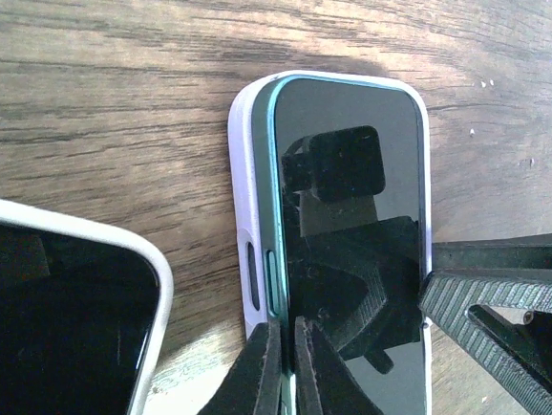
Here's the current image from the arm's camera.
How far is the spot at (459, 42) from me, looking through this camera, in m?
0.163 meters

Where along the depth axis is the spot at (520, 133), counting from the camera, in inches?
8.0 inches

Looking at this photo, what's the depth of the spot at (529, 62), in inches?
8.0 inches

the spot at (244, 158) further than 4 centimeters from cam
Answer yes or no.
yes

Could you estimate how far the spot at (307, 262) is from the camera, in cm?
9.9 centimeters

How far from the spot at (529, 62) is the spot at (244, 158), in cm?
19.8 centimeters

